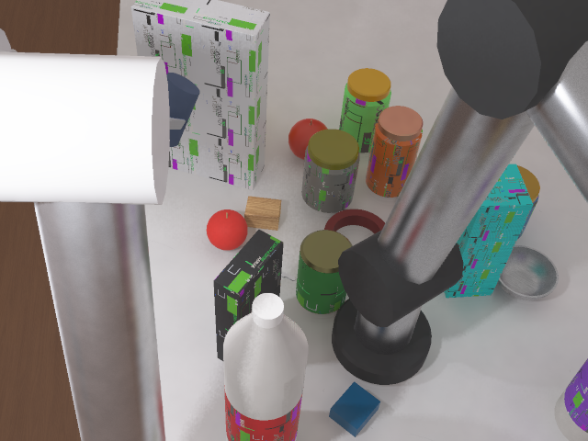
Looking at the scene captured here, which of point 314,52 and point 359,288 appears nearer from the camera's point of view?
point 359,288

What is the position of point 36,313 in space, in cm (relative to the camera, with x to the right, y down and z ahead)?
(-69.8, 25.3, 200.2)

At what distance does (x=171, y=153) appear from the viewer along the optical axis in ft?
3.96

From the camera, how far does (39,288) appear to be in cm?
205.6

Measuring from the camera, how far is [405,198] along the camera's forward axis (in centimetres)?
76.5

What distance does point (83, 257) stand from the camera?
1.678 ft

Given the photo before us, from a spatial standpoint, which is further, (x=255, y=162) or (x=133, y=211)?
(x=255, y=162)

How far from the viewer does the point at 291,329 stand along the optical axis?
2.418 ft

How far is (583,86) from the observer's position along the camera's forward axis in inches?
20.83

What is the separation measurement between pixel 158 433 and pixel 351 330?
40.2 cm

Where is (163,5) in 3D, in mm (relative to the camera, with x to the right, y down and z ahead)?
(-178, -295, 1012)

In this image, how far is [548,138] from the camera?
56.2 centimetres

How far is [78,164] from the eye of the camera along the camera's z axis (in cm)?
45.3

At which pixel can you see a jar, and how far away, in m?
(364,105), 1.195 m

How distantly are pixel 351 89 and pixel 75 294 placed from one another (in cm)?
75.4

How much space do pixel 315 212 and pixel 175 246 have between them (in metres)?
0.23

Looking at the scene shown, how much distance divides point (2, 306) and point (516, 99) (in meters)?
1.78

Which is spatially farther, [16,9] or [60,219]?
[16,9]
